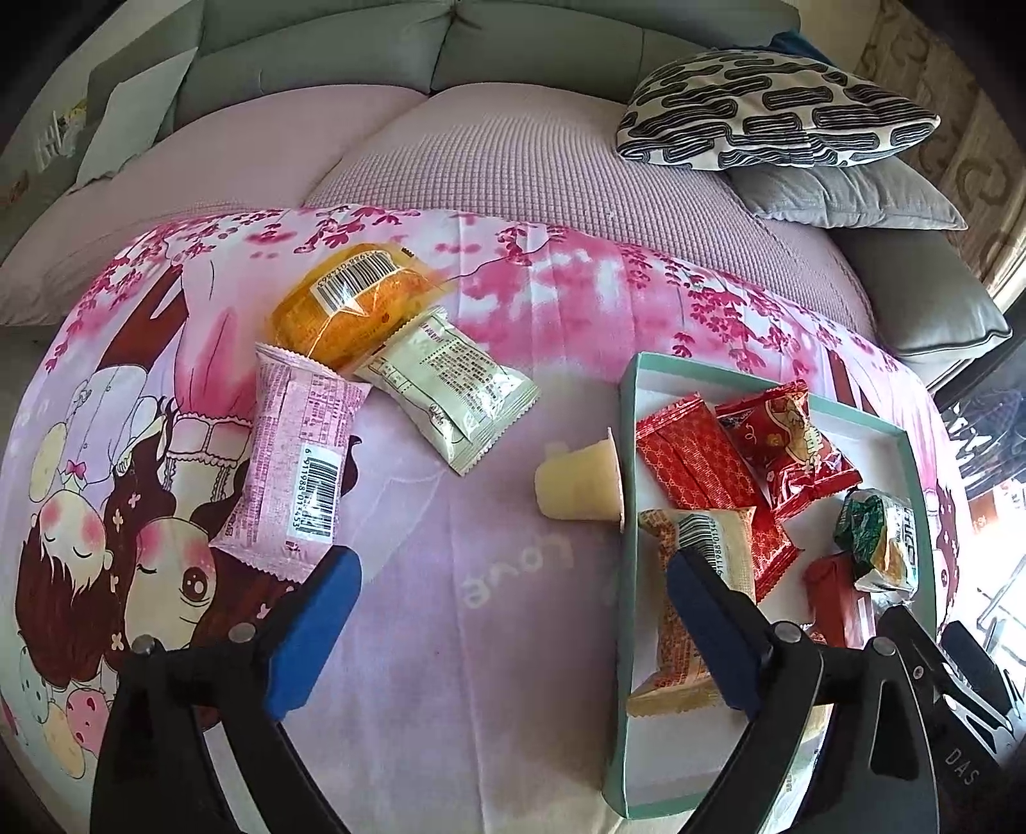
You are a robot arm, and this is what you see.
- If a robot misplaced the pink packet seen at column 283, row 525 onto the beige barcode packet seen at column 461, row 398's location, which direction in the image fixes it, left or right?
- Left.
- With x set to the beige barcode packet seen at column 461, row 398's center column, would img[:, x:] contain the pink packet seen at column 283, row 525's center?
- No.
